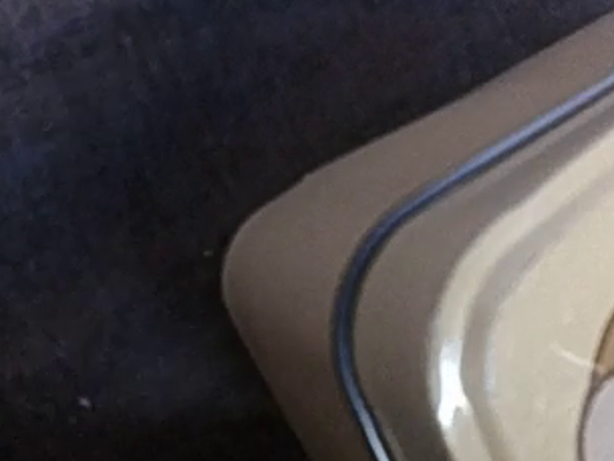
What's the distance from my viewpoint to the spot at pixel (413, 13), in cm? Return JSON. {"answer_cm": 10.5}
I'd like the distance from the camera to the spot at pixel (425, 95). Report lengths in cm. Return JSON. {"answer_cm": 10.7}
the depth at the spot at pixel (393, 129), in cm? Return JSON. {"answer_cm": 10.5}
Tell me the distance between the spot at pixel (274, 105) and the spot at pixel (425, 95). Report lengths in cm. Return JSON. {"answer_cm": 2.6}
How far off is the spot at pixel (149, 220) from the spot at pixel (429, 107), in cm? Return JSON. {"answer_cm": 4.8}
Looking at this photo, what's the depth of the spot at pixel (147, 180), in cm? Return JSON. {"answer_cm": 9.0}
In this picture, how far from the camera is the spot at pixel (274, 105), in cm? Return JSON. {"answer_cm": 9.7}
